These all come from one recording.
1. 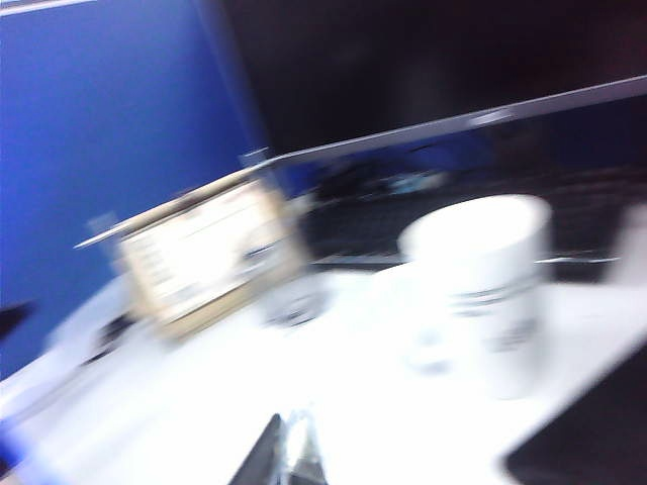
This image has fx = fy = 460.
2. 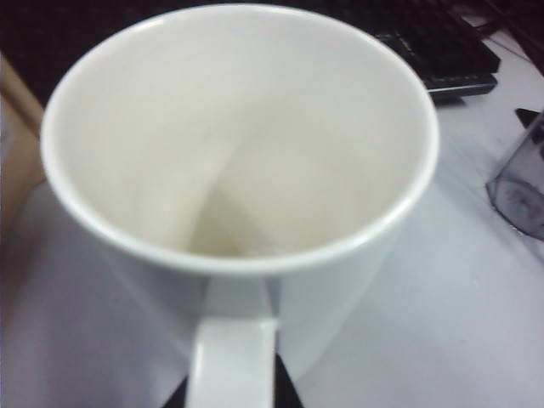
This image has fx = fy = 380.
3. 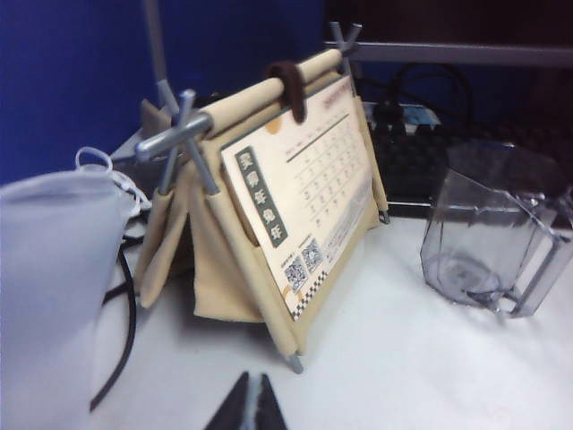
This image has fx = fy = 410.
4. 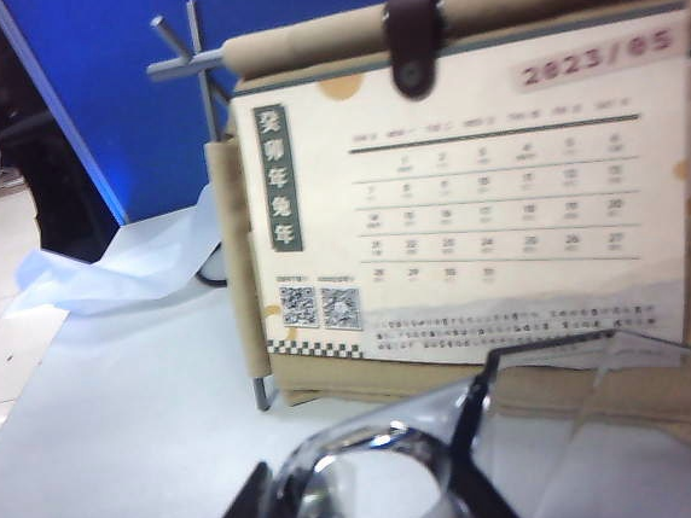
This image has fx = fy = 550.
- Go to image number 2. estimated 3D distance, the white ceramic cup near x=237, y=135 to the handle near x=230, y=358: 0.085 meters
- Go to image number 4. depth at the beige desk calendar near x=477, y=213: 0.194 meters
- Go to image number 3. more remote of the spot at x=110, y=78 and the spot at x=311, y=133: The spot at x=110, y=78
